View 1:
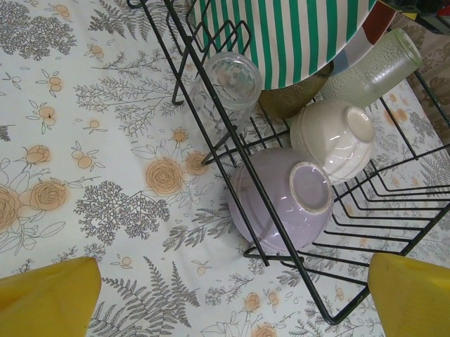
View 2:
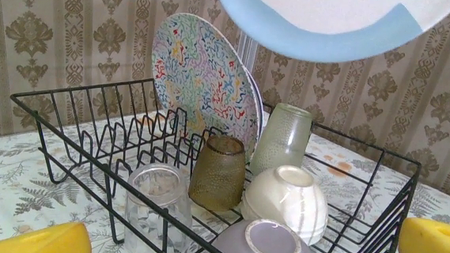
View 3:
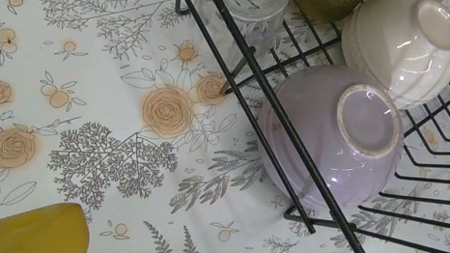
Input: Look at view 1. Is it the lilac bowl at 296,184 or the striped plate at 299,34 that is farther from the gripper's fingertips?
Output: striped plate
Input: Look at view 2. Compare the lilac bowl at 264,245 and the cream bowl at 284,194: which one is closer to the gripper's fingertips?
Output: lilac bowl
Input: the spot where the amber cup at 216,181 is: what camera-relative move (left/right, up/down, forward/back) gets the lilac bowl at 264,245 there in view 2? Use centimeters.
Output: left 4.8, up 3.5 and forward 11.3
